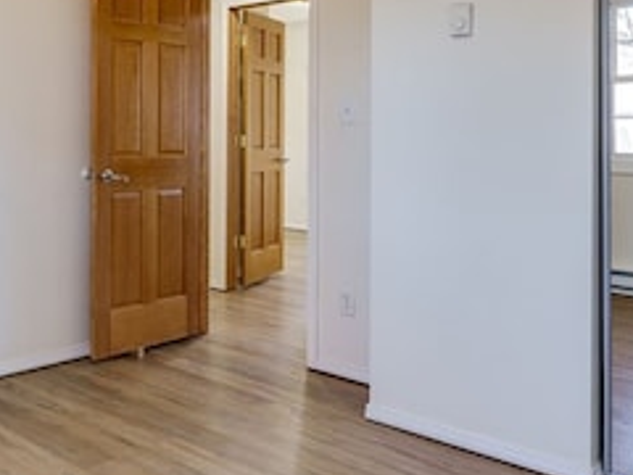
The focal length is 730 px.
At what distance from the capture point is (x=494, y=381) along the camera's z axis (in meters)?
3.16

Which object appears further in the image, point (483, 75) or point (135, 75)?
point (135, 75)

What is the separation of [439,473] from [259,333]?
6.23 ft

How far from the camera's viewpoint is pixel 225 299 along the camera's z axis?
5535 mm

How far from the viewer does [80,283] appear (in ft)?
12.9

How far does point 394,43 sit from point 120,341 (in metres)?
2.08

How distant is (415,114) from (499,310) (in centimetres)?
82

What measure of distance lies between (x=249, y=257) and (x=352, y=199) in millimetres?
2212

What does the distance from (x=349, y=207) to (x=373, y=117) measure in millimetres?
684

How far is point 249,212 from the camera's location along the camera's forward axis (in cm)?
591

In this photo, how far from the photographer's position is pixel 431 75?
316 cm

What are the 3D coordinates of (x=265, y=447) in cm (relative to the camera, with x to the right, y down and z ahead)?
(-24, 81, 307)

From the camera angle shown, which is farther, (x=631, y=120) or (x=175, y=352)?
(x=175, y=352)

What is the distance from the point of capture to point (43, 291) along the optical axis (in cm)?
374

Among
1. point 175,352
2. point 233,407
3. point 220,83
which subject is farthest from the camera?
point 220,83

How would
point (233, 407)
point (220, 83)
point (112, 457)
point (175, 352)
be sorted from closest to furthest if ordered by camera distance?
point (112, 457)
point (233, 407)
point (175, 352)
point (220, 83)

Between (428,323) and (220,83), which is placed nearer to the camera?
(428,323)

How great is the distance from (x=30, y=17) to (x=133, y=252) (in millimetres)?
1385

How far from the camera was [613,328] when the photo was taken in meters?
3.00

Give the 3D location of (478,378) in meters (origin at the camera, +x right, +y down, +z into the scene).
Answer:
(0.57, 0.52, 3.19)

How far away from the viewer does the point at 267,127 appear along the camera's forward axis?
6163mm

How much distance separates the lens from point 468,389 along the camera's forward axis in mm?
3220

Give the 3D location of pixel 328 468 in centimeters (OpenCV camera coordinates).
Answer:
(0, 83, 294)
